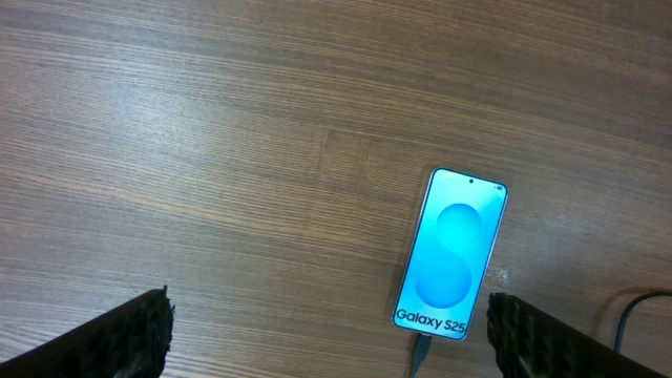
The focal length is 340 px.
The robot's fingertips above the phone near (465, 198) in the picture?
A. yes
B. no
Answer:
B
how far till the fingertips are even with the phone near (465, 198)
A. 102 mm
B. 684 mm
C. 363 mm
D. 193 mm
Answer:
D
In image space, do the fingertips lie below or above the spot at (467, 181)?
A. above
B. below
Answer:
B
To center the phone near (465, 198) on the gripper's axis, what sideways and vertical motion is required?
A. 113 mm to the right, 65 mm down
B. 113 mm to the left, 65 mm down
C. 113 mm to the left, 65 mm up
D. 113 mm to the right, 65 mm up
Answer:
A
